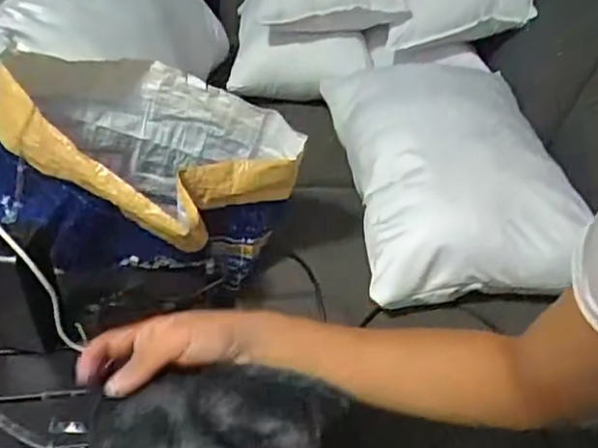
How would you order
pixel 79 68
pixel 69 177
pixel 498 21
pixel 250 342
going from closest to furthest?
pixel 250 342, pixel 69 177, pixel 79 68, pixel 498 21

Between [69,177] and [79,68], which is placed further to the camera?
[79,68]

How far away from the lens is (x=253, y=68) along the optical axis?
1081 mm

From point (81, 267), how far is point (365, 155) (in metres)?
0.41

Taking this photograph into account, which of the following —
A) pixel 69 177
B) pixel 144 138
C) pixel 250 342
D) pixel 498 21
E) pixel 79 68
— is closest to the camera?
pixel 250 342

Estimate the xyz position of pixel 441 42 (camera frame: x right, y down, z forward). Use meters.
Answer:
(0.249, -0.317, 1.062)

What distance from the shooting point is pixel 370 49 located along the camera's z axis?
3.571 feet

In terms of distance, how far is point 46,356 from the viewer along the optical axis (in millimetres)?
628

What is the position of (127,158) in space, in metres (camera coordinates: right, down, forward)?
(-0.226, -0.086, 0.804)

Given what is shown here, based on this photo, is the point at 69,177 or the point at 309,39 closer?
the point at 69,177

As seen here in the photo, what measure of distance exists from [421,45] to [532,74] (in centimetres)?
22.6

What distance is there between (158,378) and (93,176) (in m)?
0.26

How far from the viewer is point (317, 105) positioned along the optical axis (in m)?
1.19

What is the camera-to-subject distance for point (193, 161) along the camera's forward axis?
820 mm

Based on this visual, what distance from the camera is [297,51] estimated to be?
1073 millimetres

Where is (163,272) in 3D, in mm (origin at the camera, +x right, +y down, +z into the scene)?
(-162, 59, 733)

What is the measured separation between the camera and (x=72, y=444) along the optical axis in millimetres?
543

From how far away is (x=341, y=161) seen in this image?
1.02 metres

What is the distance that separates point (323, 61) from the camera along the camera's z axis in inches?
42.78

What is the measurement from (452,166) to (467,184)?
0.114ft

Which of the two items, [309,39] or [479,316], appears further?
[309,39]

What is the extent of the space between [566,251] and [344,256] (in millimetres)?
273

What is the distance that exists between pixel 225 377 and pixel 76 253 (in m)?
0.36
